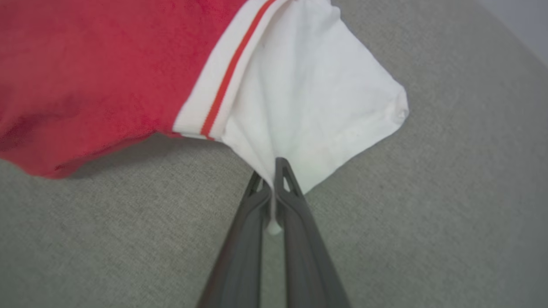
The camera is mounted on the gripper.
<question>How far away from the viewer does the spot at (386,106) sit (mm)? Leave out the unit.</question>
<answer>149</answer>
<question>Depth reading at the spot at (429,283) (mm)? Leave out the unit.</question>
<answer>148</answer>
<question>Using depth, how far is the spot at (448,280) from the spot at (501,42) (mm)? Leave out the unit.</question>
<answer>249</answer>
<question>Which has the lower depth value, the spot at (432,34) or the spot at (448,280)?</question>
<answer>spot at (448,280)</answer>
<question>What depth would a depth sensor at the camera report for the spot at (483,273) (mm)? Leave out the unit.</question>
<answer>159</answer>
